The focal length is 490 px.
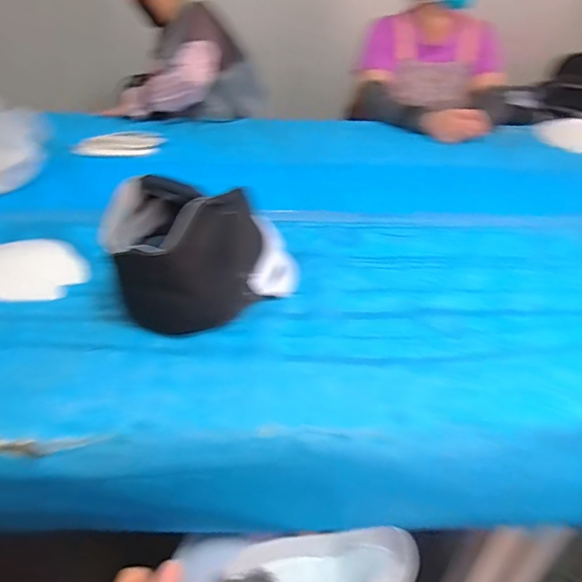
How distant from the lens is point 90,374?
52.1 cm

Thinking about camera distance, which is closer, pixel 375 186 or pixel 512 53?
pixel 375 186

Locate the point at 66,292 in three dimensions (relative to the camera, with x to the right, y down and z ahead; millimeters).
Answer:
(-309, 2, 640)

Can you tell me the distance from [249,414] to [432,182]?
0.817 metres

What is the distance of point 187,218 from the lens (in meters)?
0.521

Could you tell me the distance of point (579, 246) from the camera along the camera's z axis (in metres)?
0.950

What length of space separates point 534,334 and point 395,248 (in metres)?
0.255

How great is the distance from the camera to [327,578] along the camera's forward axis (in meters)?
0.502

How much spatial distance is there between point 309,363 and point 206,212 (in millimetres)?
208

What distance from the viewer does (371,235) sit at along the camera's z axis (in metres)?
0.879

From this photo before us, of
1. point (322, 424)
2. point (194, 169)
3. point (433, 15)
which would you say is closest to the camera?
point (322, 424)

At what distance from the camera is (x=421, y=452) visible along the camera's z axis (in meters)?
0.536

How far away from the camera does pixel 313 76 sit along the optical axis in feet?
6.012

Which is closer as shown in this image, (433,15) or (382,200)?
(382,200)

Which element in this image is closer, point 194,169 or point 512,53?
point 194,169

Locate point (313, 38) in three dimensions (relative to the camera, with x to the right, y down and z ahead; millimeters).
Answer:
(75, -916, 1752)

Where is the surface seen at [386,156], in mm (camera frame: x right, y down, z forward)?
(232, -341, 1250)

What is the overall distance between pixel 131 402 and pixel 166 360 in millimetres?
76

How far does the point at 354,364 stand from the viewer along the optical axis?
1.929 feet

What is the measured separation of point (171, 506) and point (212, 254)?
278 mm

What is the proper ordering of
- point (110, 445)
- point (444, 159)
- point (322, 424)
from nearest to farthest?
point (110, 445) < point (322, 424) < point (444, 159)

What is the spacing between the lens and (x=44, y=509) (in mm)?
501

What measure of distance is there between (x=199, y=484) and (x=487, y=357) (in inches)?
14.64
